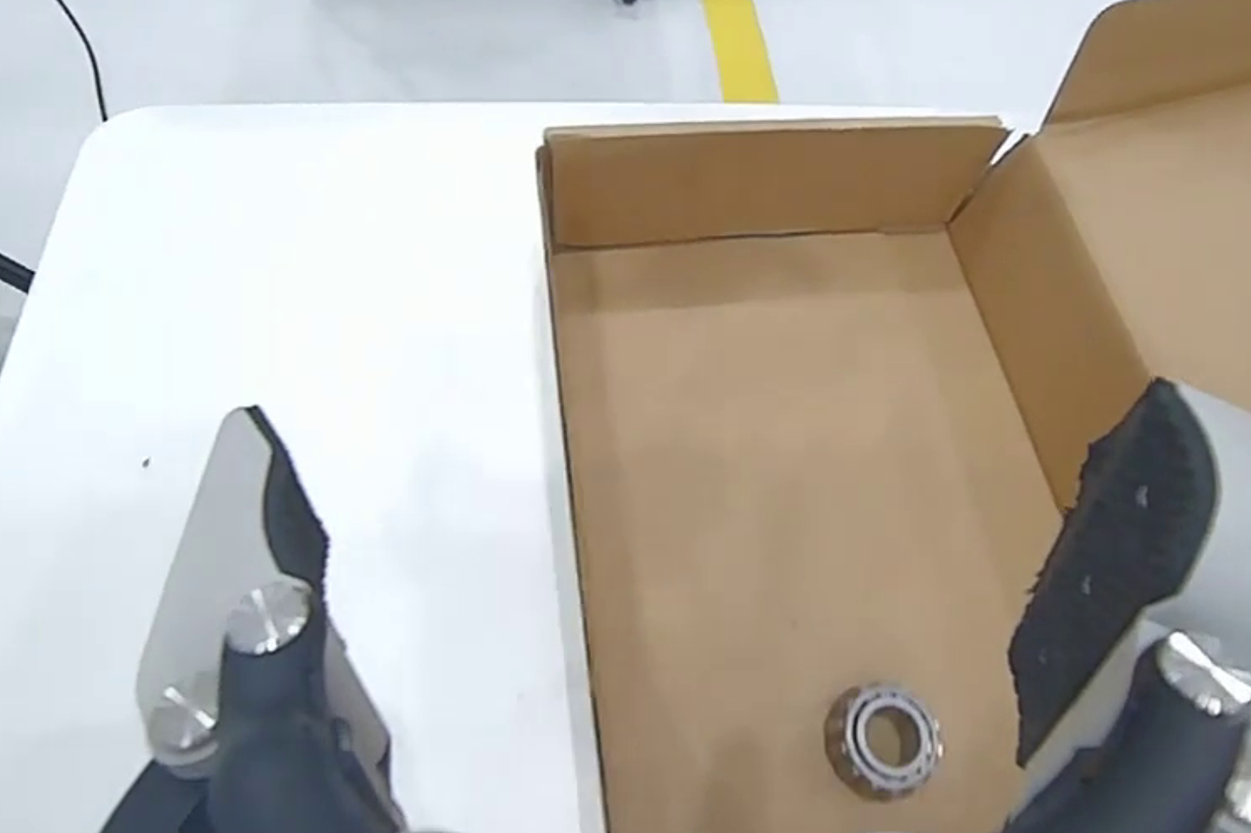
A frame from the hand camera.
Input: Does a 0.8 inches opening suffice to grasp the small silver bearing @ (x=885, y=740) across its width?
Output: No
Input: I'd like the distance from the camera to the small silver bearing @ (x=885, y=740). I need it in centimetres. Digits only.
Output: 27
